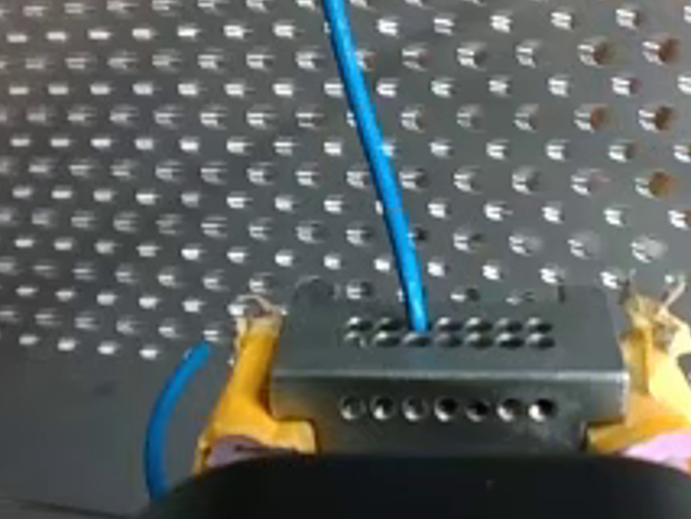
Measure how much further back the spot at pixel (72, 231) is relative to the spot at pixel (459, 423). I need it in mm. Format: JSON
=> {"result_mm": 281}
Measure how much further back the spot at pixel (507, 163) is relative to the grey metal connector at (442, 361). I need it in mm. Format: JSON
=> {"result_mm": 197}
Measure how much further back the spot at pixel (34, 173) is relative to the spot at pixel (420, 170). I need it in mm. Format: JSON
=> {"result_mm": 73}
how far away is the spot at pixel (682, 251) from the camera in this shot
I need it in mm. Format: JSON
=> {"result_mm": 291}
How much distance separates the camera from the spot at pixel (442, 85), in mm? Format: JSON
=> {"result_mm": 323}
